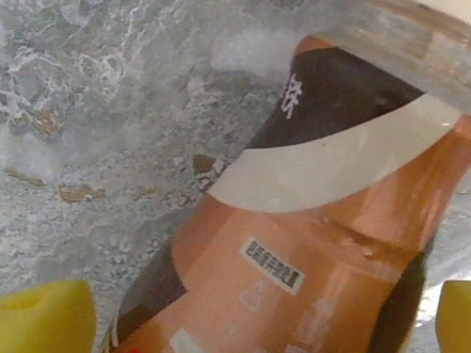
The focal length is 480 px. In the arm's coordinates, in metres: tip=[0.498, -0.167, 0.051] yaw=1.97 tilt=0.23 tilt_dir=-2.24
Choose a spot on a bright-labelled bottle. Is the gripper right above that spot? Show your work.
Bright-labelled bottle: pixel (272, 313)
Going straight down, the gripper lands at: (264, 307)
Gap right in the picture ≈ 0.004 m
Gap up in the picture ≈ 0.011 m
Picture right, in the arm's axes = (cos(yaw), sin(yaw)) = (cos(1.97), sin(1.97)) = (-0.389, 0.921)
Picture up, in the arm's axes = (-sin(yaw), cos(yaw)) = (-0.921, -0.389)
Move = gap right · picture right + gap up · picture up = 0.004 · (-0.389, 0.921) + 0.011 · (-0.921, -0.389) = (-0.012, -0.001) m
New position = tip + move = (0.498, -0.167) + (-0.012, -0.001) = (0.486, -0.168) m
Distance to move = √((-0.012)² + (-0.001)²) = 0.012 m
Lined up (within 0.02 m)? 0.012 < 0.02, so yes
